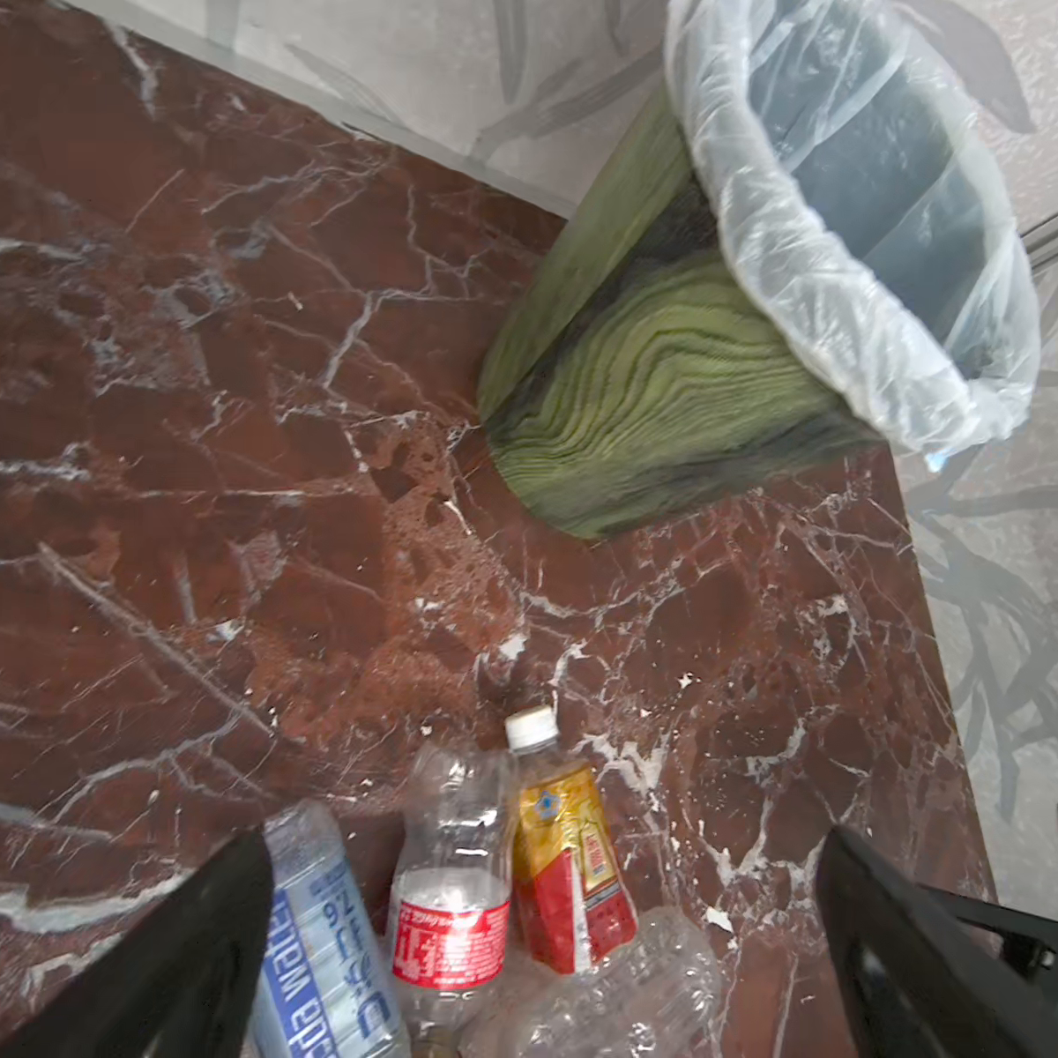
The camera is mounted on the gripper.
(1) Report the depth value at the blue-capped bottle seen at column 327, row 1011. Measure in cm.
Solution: Roughly 25.1 centimeters.
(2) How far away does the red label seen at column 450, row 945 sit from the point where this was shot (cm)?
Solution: It's about 28.2 centimeters away.
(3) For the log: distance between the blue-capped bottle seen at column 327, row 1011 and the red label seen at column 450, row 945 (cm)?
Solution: About 5.7 centimeters, straight-line.
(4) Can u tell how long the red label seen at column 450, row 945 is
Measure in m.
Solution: I make the red label seen at column 450, row 945 about 0.054 meters.
